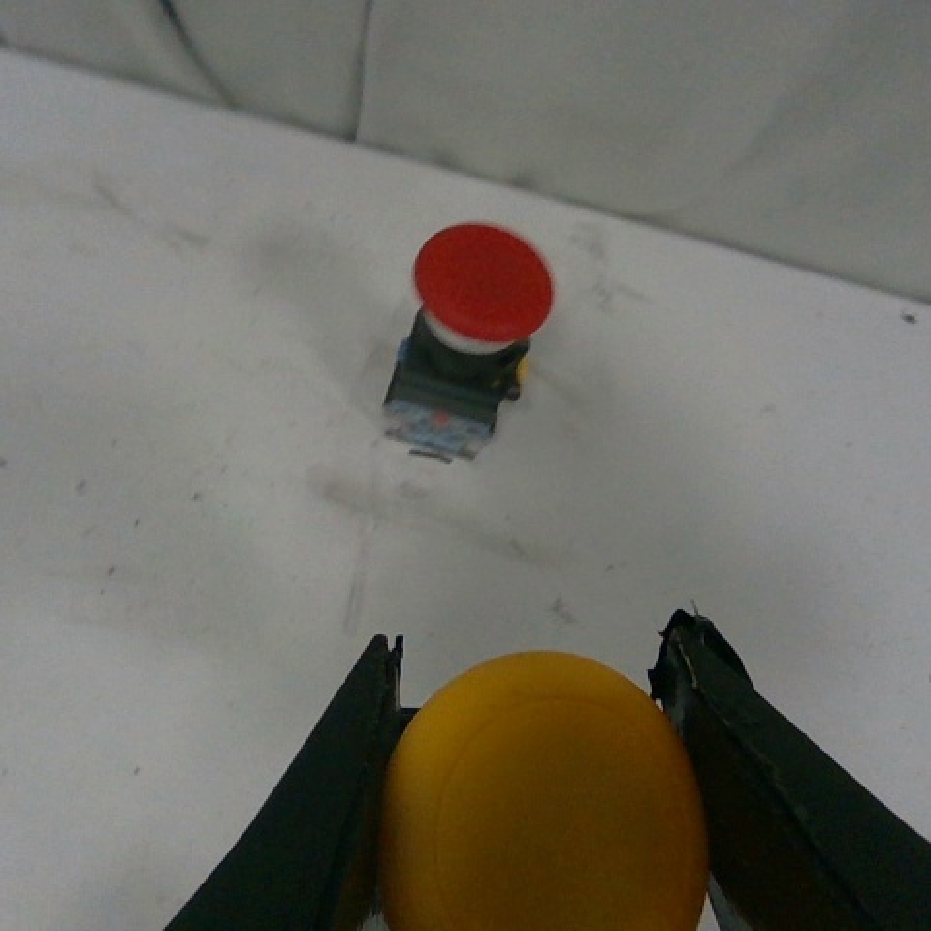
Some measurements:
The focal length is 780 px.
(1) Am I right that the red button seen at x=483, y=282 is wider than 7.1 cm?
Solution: No
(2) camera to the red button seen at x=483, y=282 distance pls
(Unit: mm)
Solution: About 203 mm
